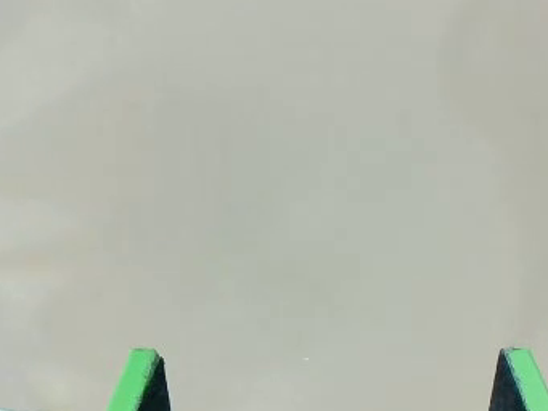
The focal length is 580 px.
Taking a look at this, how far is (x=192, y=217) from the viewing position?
0.603 meters

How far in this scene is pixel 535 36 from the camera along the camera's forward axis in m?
0.520

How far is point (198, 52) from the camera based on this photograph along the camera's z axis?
58.2 centimetres

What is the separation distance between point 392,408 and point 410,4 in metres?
0.420

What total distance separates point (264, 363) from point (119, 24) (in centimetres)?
39.6

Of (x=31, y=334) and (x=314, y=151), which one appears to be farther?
(x=31, y=334)

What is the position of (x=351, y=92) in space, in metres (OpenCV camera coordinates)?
(0.075, -0.111, 0.559)

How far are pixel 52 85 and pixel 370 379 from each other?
18.69 inches

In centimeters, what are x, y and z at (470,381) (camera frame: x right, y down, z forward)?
(20.5, 18.6, 57.1)

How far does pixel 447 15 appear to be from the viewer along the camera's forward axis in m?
0.534

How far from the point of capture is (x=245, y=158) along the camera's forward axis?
586 millimetres

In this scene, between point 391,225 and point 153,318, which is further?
point 153,318

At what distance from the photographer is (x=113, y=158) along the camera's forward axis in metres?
0.612

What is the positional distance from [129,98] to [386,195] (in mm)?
286

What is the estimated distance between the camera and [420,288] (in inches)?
22.43

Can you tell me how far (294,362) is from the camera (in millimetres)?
602

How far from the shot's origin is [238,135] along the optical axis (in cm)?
58.4

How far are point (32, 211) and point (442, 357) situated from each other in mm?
483

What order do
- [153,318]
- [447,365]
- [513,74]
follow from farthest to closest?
1. [153,318]
2. [447,365]
3. [513,74]

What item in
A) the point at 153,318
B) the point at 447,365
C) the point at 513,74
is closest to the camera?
the point at 513,74

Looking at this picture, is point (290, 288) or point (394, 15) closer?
point (394, 15)

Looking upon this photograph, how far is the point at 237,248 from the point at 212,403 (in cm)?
18.2

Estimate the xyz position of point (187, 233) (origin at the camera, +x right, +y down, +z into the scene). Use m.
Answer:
(-0.091, 0.029, 0.606)
